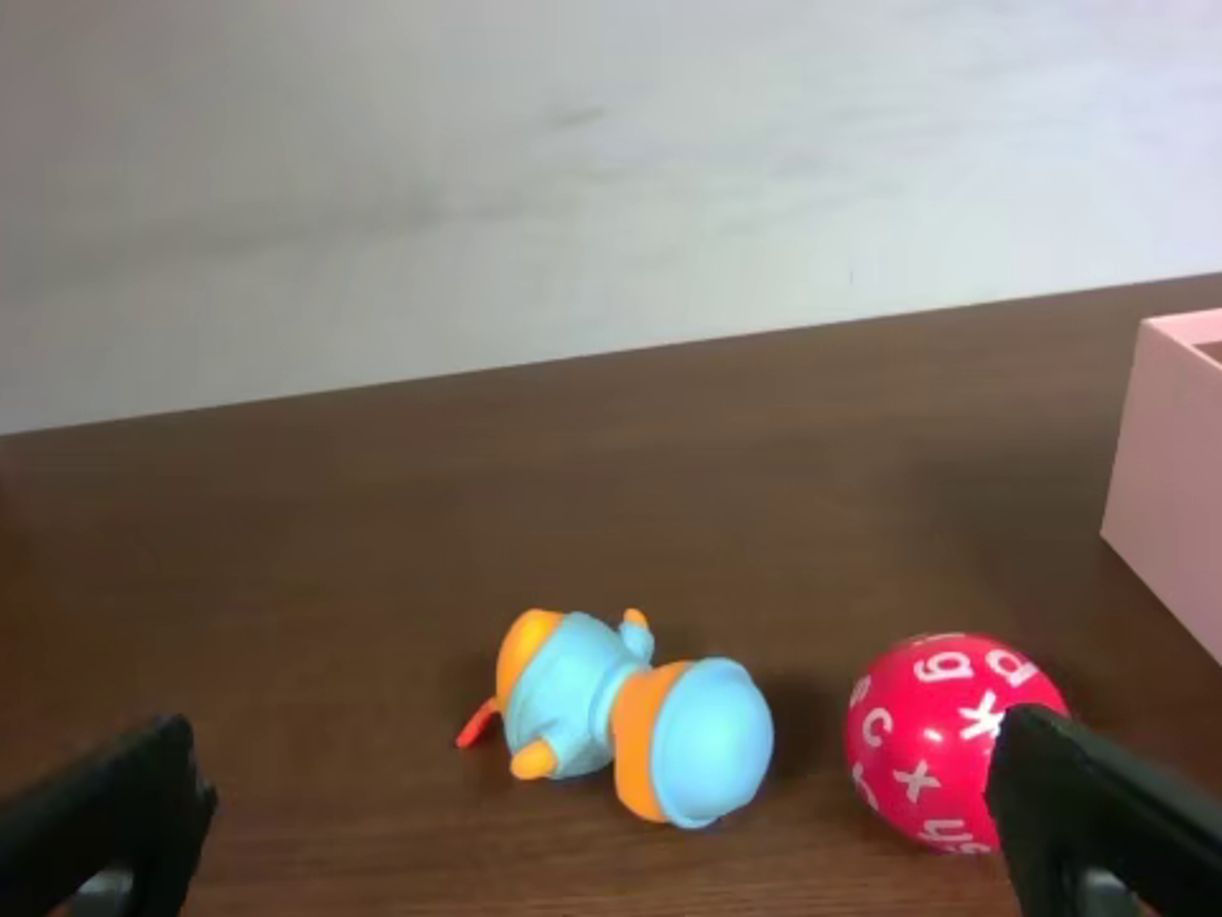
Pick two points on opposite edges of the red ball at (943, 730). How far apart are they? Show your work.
True size ~ 6.3 cm
Endpoints: (894, 827), (991, 639)
Size in pixels = sqrt((991 - 894)**2 + (827 - 639)**2) = 212 px
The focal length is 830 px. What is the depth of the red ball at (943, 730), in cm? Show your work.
Distance = focal length * true size / size in pixels = 830 * 6.3 / 212 = 24.7 cm
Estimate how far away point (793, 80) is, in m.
0.532
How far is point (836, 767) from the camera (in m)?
0.286
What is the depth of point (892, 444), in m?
0.458
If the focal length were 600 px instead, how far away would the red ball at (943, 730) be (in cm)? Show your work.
Distance = focal length * true size / size in pixels = 600 * 6.3 / 212 = 17.8 cm
